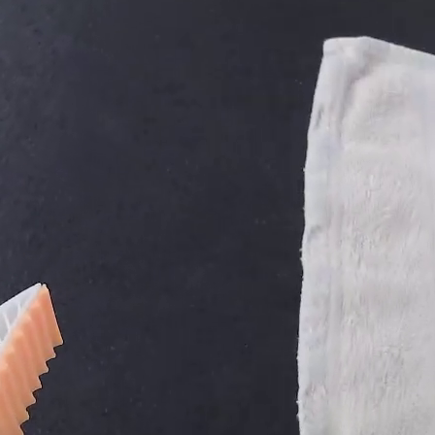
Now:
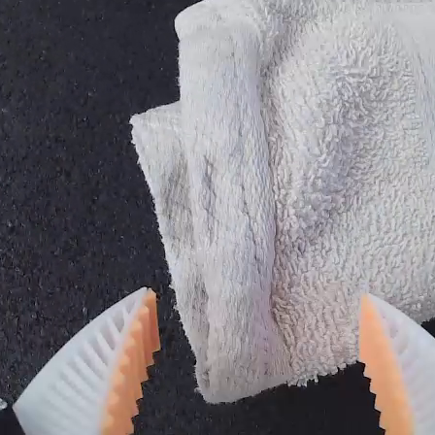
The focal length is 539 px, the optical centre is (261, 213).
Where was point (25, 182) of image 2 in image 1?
[228, 418]
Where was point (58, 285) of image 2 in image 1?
out of view
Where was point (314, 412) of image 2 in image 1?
out of view
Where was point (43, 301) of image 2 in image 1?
out of view
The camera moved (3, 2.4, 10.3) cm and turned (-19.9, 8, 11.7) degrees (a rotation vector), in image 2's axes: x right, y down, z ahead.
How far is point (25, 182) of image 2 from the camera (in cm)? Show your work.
Match in image 1: (228, 418)
Lens distortion: too large to triangulate
Depth ≈ 13.8 cm
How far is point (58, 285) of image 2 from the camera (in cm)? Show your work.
Match in image 1: out of view, so can't triangulate
Depth ≈ 13.6 cm
